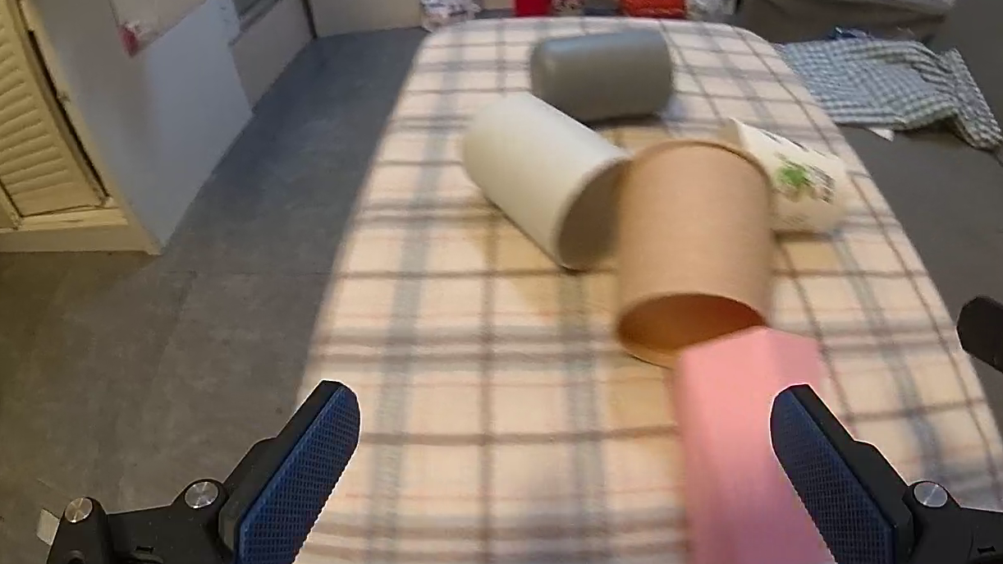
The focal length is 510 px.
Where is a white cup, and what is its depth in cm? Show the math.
Location: (547, 169)
Endpoints: (515, 224), (579, 123)
Span in the image = sqrt((579 - 515)^2 + (224 - 123)^2) = 120 px
Physical span: about 6.7 cm
Depth = focal length * physical span / span in the image = 510 * 6.7 / 120 = 28.5 cm
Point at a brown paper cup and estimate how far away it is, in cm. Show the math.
Location: (693, 210)
Endpoints: (618, 250), (770, 254)
Span in the image = sqrt((770 - 618)^2 + (254 - 250)^2) = 152 px
Physical span: about 7.2 cm
Depth = focal length * physical span / span in the image = 510 * 7.2 / 152 = 24.2 cm
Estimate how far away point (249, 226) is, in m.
1.03
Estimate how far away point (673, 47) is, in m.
0.51
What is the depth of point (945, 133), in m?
0.79
